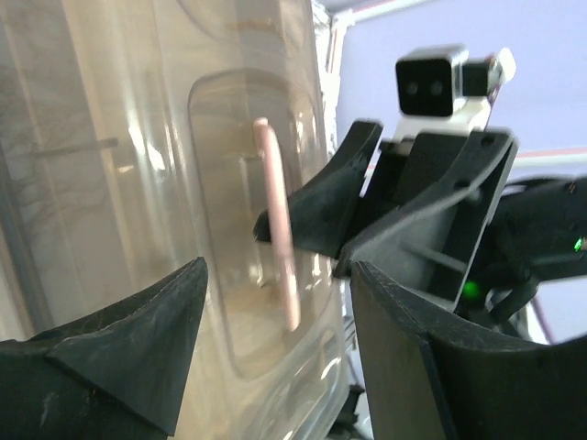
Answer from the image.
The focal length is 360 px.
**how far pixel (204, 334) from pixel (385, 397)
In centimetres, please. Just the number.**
11

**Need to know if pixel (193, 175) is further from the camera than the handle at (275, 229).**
No

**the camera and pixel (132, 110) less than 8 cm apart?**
No

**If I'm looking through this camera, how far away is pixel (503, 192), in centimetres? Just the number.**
27

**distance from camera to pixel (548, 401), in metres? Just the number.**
0.04

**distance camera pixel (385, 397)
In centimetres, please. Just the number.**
9

